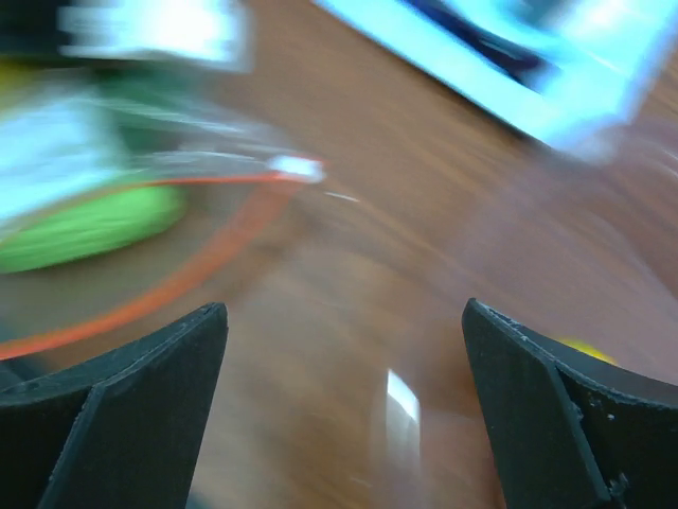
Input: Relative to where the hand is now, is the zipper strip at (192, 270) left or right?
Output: left
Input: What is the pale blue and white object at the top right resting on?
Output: It is resting on a brown surface.
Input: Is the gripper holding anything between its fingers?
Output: No, the gripper's fingers are apart with nothing held between them.
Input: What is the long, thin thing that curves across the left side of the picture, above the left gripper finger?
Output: An orange-red strip
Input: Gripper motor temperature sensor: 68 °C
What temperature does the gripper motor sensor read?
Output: 68 °C
